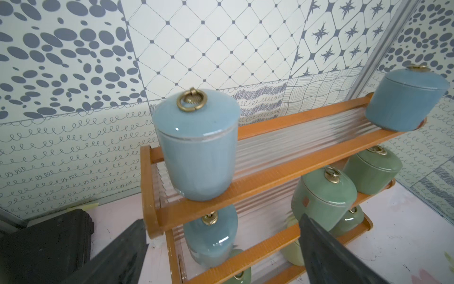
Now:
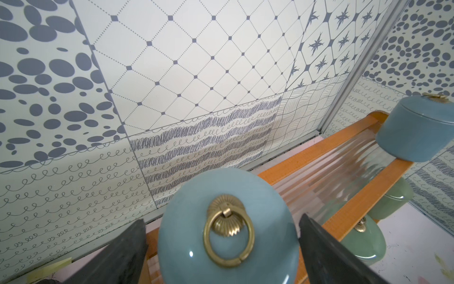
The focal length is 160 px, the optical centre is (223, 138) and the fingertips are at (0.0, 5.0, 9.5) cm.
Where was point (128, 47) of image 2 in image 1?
[152, 25]
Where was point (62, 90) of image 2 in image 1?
[105, 55]
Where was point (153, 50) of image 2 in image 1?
[170, 28]
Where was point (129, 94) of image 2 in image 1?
[151, 63]
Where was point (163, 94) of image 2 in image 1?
[177, 67]
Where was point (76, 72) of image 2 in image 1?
[115, 42]
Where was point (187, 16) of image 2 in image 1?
[197, 2]
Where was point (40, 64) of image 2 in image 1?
[93, 33]
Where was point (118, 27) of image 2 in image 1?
[146, 9]
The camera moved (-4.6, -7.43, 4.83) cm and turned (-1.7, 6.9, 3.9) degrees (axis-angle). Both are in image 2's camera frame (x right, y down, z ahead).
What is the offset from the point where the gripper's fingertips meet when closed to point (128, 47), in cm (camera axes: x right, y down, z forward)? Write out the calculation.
Match in image 1: (152, 25)
Lens distortion: small, but non-square pixels can throw off triangulation
Depth ≈ 21.5 cm
Right of the camera ≈ -12.9 cm
Down from the camera ≈ -11.4 cm
Offset = (right, down, depth) - fingertips = (-12.9, -11.4, 21.5) - (0.0, 5.0, 9.5) = (-12.9, -16.4, 12.0) cm
Would the fingertips close on that exact spot? no
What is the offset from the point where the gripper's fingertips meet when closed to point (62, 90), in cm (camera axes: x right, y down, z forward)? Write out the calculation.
Match in image 1: (105, 55)
Lens distortion: small, but non-square pixels can throw off triangulation
Depth ≈ 20.5 cm
Right of the camera ≈ -20.8 cm
Down from the camera ≈ -5.7 cm
Offset = (right, down, depth) - fingertips = (-20.8, -5.7, 20.5) - (0.0, 5.0, 9.5) = (-20.8, -10.7, 11.0) cm
Would the fingertips close on that exact spot? no
